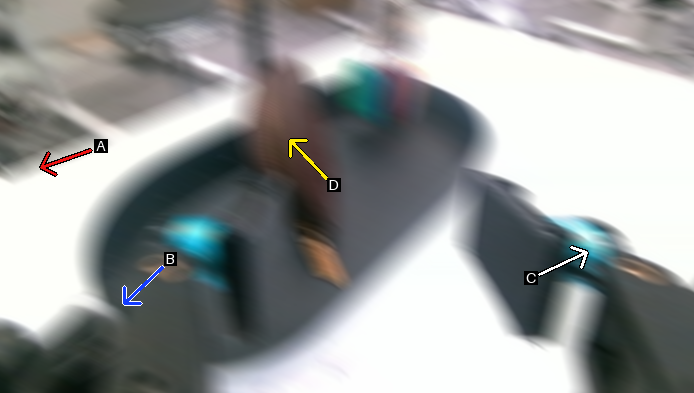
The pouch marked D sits 19.3 centimeters from the camera.
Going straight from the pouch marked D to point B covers 14.2 centimeters.
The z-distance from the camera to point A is 28.8 centimeters.
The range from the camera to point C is 7.6 centimeters.
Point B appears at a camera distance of 6.0 centimeters.
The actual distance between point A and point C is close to 37.0 centimeters.
